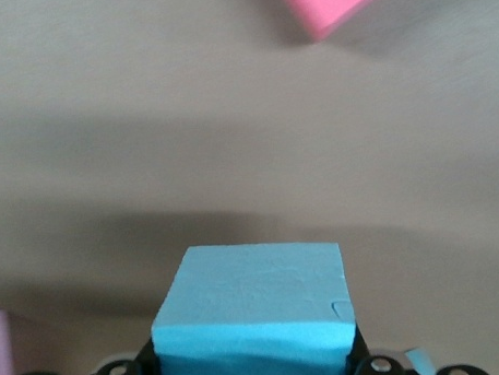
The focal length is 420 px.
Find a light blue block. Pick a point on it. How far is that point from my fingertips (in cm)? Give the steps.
Where the fingertips would meet: at (260, 323), depth ≈ 16.4 cm
Light blue block: at (253, 326), depth ≈ 12.4 cm
Ahead = object depth − fingertip depth = 12.4 − 16.4 = -4.0 cm
Right of the fingertips ≈ 0.1 cm
Down from the fingertips ≈ -1.4 cm
Total distance = √(ahead² + right² + down²) = √((-4.0)² + 0.1² + (-1.4)²) = 4.2 cm
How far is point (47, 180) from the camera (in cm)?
25.7
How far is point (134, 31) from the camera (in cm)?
23.8
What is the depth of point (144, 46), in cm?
23.9
